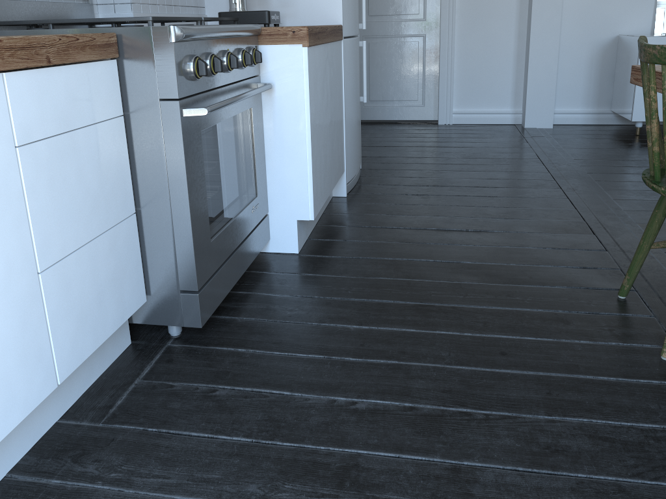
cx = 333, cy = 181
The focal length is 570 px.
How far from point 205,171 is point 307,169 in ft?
2.00

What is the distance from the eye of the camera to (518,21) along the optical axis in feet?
15.5

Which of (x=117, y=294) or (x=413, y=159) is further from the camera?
(x=413, y=159)

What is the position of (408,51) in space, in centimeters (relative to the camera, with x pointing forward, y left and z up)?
(501, -66, 114)

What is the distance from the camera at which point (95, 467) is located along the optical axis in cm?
120

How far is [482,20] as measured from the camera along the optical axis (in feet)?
15.7

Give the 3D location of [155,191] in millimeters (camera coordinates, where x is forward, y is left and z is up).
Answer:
(1539, 476, -29)

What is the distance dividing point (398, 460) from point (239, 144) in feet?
3.63

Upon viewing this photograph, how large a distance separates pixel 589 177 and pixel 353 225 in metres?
1.54

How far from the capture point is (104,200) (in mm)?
1402

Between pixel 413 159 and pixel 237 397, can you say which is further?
pixel 413 159

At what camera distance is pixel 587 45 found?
4.69 metres

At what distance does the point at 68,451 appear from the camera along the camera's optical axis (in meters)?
1.25

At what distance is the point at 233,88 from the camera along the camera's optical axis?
1.85 metres

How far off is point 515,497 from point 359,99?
2.45 metres

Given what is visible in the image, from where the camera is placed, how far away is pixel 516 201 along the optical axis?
2.87m

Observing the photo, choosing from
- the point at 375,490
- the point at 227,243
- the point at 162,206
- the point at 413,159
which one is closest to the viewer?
the point at 375,490

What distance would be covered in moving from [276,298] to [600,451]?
1053 mm

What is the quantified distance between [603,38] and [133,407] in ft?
15.0

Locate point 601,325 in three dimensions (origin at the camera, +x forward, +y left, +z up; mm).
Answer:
(1700, -798, -428)

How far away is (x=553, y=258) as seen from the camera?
218 cm

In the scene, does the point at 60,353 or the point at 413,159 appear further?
the point at 413,159

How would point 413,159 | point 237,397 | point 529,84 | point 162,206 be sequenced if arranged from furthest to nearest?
point 529,84 > point 413,159 > point 162,206 > point 237,397
